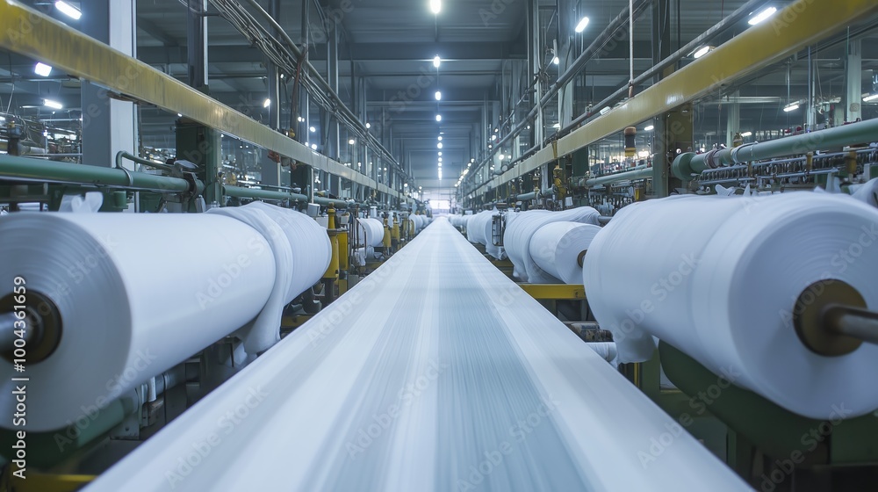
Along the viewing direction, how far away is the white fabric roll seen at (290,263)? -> about 8.1 feet
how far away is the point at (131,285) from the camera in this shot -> about 5.1 feet
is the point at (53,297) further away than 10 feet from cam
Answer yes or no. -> no
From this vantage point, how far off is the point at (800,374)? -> about 4.5 feet
